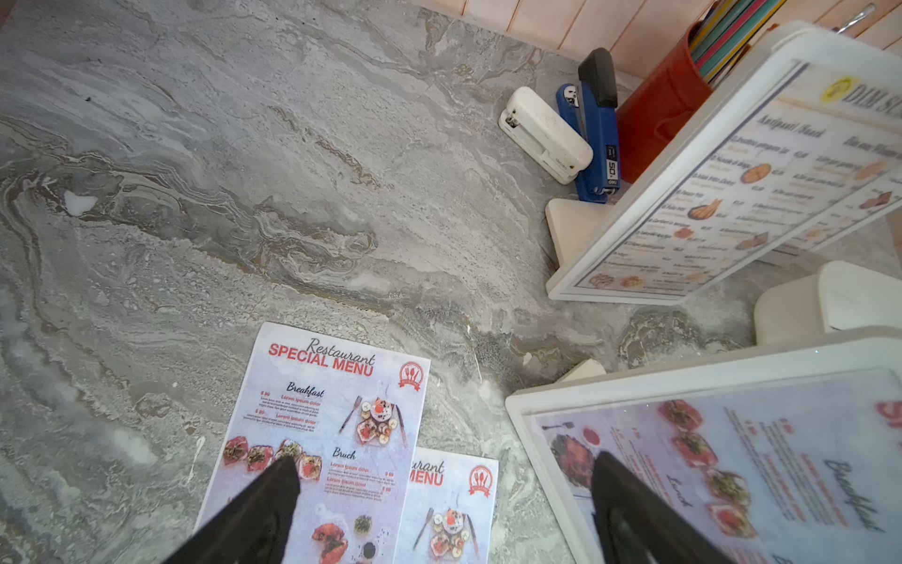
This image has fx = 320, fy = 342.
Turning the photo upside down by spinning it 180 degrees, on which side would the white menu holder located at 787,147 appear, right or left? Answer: left
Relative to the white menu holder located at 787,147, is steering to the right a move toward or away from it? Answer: toward
